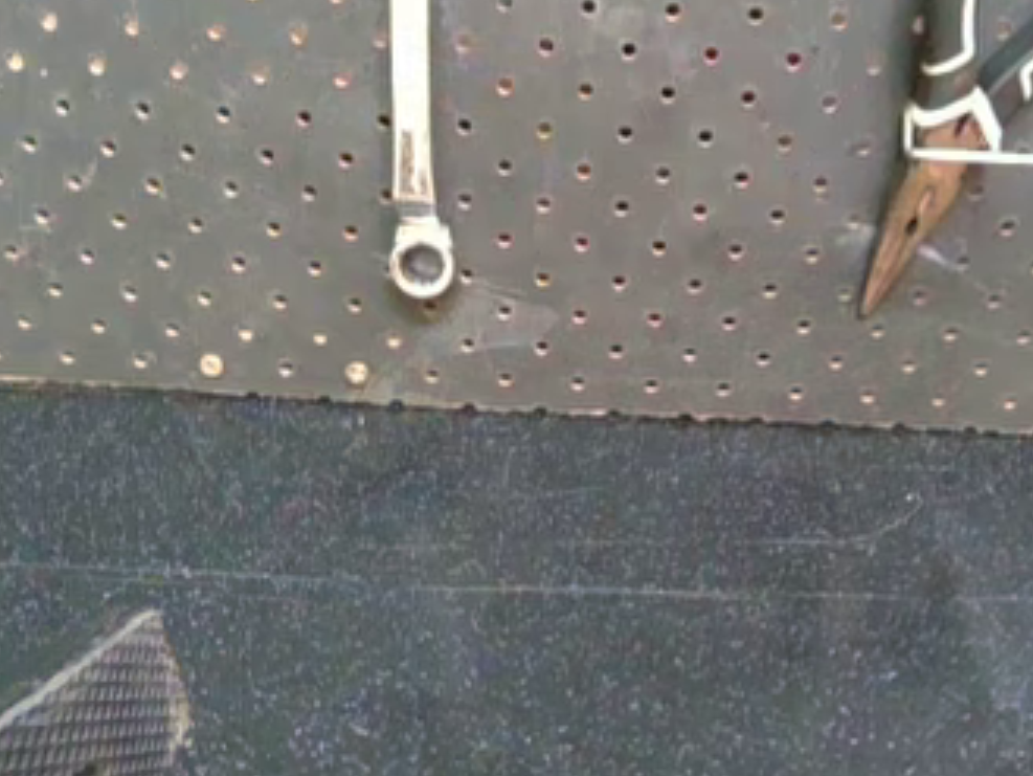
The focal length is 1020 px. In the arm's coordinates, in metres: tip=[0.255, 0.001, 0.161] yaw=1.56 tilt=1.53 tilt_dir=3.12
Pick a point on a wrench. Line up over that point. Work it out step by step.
Wrench: pixel (409, 4)
Where the gripper would land: below the image
Offset right in the image ≈ -0.087 m
Offset up in the image ≈ 0.241 m
Image right, in the arm's axes = (cos(yaw), sin(yaw)) = (cos(1.56), sin(1.56)) = (0.011, 1.000)
Image up, in the arm's axes = (-sin(yaw), cos(yaw)) = (-1.000, 0.011)
Move = offset right × image right + offset up × image up = -0.087 × (0.011, 1.000) + 0.241 × (-1.000, 0.011) = (-0.242, -0.084) m
Target = tip + move = (0.255, 0.001) + (-0.242, -0.084) = (0.013, -0.083) m
Distance to move = √((-0.242)² + (-0.084)²) = 0.256 m
Lined up before moving (within 0.02 m)? 0.256 ≥ 0.02, so no
